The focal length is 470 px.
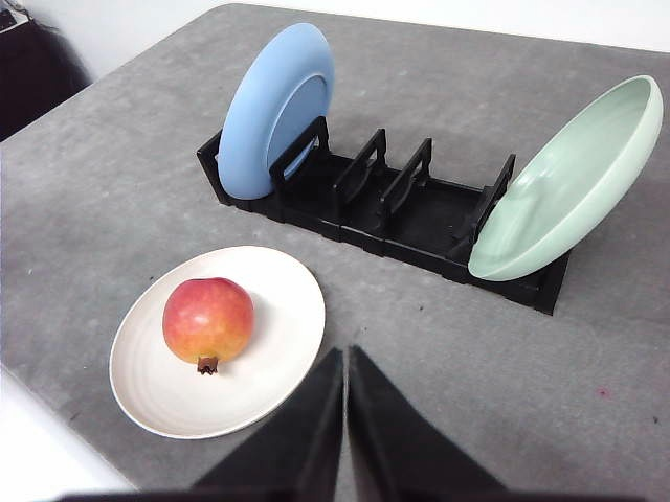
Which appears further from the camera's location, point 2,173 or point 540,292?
point 2,173

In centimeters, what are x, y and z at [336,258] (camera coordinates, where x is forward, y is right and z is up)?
(50.3, -0.8, -1.0)

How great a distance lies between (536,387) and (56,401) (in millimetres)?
426

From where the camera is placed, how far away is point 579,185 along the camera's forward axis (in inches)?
15.87

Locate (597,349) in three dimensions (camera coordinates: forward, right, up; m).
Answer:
(0.392, 0.209, -0.083)

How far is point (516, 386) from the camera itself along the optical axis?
1.256 ft

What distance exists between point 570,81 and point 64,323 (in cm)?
68.9

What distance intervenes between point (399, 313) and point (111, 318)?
299 millimetres

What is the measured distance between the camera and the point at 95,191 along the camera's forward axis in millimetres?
648

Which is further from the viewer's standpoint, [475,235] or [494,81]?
[494,81]

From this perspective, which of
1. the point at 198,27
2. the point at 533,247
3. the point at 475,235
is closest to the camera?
the point at 533,247

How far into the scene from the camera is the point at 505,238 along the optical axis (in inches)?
17.80

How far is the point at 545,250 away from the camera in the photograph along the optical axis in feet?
1.070

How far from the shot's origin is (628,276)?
43.3cm

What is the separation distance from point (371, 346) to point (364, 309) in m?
0.042

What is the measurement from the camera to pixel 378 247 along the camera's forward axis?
48.8 centimetres

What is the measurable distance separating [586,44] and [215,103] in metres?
0.568

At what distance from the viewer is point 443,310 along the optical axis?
44.0 centimetres

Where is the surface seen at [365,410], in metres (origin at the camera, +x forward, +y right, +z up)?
(0.092, 0.004, -0.031)

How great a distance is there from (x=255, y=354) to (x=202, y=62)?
632mm

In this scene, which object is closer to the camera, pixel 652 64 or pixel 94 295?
pixel 94 295

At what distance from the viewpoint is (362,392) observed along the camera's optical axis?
9.9 centimetres

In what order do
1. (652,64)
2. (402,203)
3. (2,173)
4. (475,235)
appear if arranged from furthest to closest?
(2,173)
(652,64)
(402,203)
(475,235)
